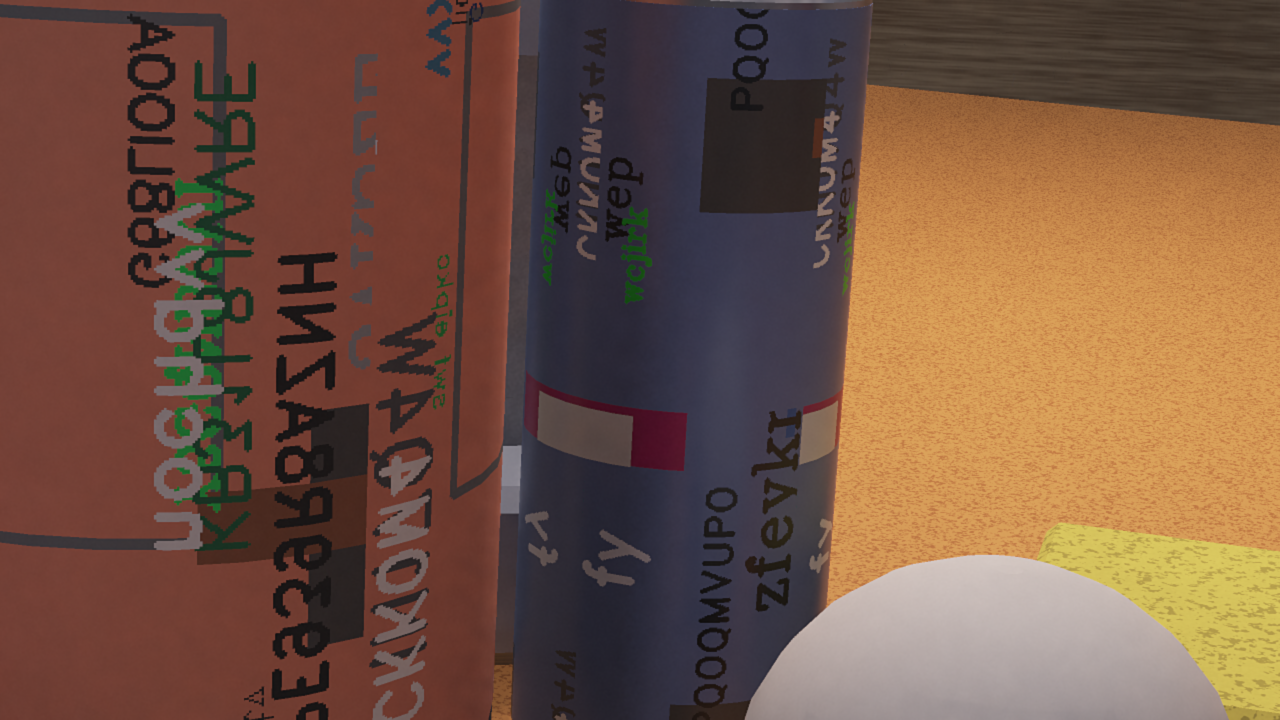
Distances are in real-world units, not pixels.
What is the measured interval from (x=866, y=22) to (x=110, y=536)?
0.159m

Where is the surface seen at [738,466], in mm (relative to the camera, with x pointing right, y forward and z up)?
(15, 349, -17)

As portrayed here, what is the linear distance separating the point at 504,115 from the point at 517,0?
0.015 metres

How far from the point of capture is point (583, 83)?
0.341 meters

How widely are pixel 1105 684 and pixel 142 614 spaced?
0.112 meters

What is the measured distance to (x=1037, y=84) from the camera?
106.35 inches

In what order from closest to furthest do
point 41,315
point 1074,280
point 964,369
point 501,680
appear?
point 41,315 → point 501,680 → point 964,369 → point 1074,280

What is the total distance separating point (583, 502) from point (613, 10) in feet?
0.256

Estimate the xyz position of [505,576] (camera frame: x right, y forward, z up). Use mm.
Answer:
(-25, 407, -40)

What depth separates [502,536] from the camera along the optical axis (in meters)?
0.405

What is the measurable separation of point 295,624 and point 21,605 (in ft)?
0.099

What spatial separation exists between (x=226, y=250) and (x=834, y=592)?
25.2 cm

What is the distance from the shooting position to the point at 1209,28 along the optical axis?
2.696 metres

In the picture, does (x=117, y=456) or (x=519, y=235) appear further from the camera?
(x=519, y=235)

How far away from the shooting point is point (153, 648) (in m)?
0.246

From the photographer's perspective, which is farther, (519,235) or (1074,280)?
(1074,280)

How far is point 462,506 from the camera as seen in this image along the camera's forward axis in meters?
0.269

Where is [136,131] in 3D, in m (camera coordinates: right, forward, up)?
(-0.053, 0.232, 0.024)

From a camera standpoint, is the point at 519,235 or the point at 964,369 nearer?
the point at 519,235

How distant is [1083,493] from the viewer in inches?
21.53

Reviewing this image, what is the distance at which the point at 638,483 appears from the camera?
0.349 metres

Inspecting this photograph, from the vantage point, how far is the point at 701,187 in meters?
0.337

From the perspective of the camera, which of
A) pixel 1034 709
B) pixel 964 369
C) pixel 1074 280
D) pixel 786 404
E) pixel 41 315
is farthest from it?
pixel 1074 280
